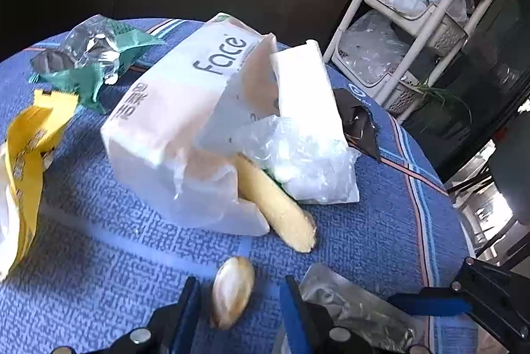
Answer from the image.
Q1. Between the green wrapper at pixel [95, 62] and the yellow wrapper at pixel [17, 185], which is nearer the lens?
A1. The yellow wrapper.

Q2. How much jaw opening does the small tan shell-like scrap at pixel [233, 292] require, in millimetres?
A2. 18 mm.

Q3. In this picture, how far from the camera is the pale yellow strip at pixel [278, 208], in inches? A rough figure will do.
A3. 6 in.

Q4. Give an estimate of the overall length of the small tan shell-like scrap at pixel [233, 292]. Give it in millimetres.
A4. 36 mm.

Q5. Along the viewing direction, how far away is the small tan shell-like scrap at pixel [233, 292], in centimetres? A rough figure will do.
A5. 12 cm.

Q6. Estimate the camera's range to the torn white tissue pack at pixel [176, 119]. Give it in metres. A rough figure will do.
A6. 0.10 m.

